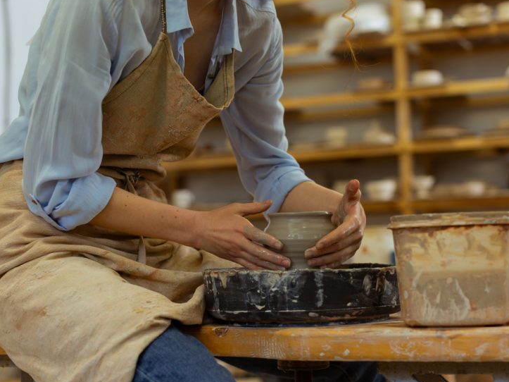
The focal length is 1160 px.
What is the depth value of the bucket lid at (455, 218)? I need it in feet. The distance between the camera and the bucket lid at (455, 218) comes out to 6.1 feet.
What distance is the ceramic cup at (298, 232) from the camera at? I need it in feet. Relative to the camera, the ceramic cup at (298, 232) sits at a depth of 7.0 feet.
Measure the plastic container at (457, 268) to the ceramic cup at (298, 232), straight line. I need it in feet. Going straight from the plastic container at (457, 268) to the ceramic cup at (298, 232) covers 1.2 feet.
